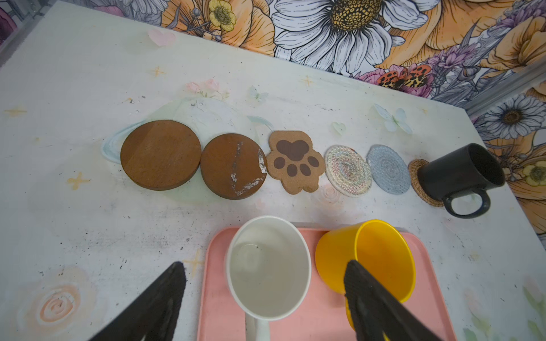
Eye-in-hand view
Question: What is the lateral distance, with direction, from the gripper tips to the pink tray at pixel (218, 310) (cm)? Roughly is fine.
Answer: Around 6cm left.

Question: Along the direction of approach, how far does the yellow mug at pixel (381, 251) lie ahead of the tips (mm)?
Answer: Close to 117mm.

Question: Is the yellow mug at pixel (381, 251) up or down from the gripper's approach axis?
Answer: Move the gripper down.

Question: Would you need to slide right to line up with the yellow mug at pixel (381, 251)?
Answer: yep

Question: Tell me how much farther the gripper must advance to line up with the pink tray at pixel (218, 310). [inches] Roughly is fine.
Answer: About 3in, forward only.

